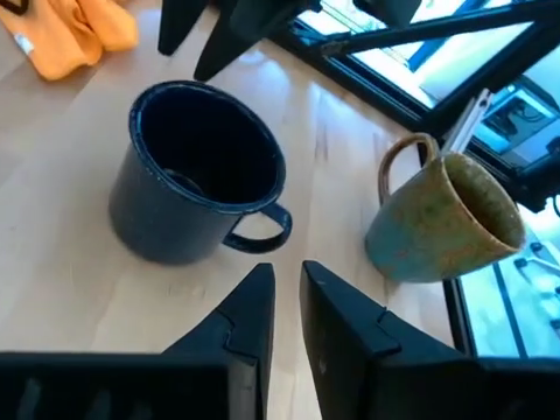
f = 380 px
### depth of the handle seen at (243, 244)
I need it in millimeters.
279

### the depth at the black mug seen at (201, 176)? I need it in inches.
11.5

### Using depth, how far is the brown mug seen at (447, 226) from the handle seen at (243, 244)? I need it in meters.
0.166

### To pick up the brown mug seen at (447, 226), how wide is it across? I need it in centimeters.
12.6

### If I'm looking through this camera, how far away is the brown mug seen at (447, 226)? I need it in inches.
11.9

